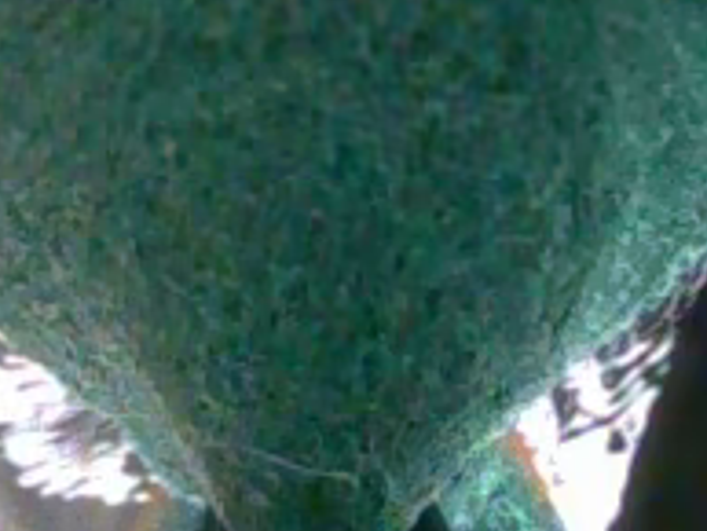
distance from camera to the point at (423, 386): 85 mm.
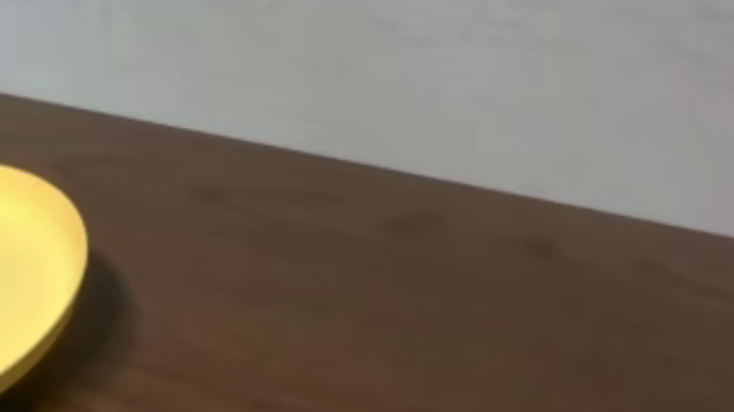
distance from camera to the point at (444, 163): 631 mm.
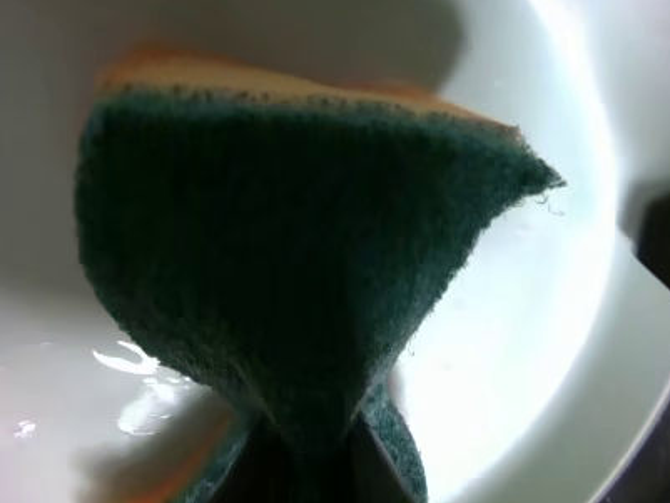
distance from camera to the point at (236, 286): 79 mm.
